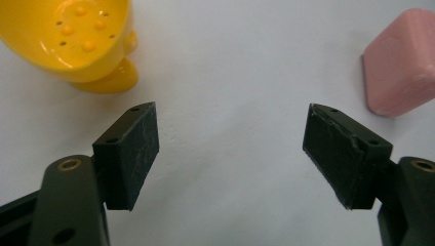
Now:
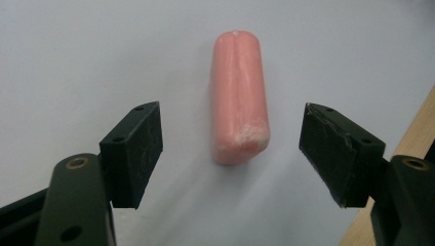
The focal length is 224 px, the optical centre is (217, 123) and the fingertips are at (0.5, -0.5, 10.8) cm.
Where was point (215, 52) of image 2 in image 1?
[398, 23]
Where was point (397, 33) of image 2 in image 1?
out of view
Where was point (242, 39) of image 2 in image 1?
[427, 15]
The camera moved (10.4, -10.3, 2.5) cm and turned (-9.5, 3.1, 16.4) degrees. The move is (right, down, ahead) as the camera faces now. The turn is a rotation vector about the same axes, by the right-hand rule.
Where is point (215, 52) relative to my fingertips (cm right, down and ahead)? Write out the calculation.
Same point in image 1: (398, 23)
Lens distortion: small
Without the rotation = (398, 23) rotated by (9.5, -3.1, -16.4) degrees = (355, -71)
Shift in x = 355 - 215 = 140 px
Pixels from centre = 355 - 217 = 138 px
Depth = (focal length * move right - pixels from centre * move ahead) / shift = (224 * 10.4 - 138 * 2.5) / 140 = (2329.6 - 345) / 140 = 1984.6 / 140 = 14.2 cm
Right of the camera = (x - centre x) * depth / focal length = (215 - 217) * 14.2 / 224 = -0.1 cm
Down from the camera = (y - centre y) * depth / focal length = (52 - 123) * 14.2 / 224 = -4.5 cm
Offset = (right, down, depth) - fingertips = (-0.1, -4.5, 14.2) - (0.5, -0.5, 10.8) = (-0.6, -4.0, 3.4) cm
Would the fingertips close on that exact spot? no
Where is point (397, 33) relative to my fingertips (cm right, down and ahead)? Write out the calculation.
Same point in image 1: out of view, so can't triangulate
Depth by eye ≈ 22.5 cm
Right of the camera ≈ 18.3 cm
Down from the camera ≈ -9.2 cm
Offset = (right, down, depth) - fingertips = (18.3, -9.2, 22.5) - (0.5, -0.5, 10.8) = (17.8, -8.7, 11.7) cm
Would the fingertips close on that exact spot? no
